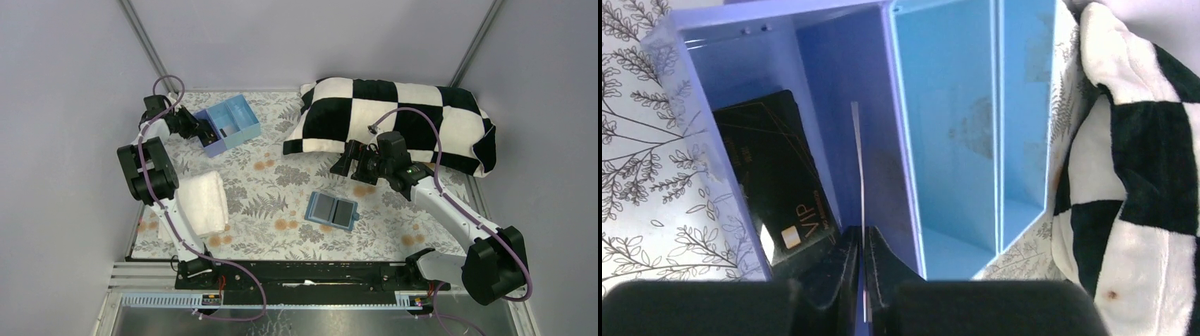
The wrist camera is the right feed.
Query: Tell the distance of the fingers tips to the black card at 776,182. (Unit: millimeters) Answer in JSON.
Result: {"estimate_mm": 56}
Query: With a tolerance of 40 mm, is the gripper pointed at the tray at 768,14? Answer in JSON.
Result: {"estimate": false}
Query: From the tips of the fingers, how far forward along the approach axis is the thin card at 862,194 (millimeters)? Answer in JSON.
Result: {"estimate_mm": 28}
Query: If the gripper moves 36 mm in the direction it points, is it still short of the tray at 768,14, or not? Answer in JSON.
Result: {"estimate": false}
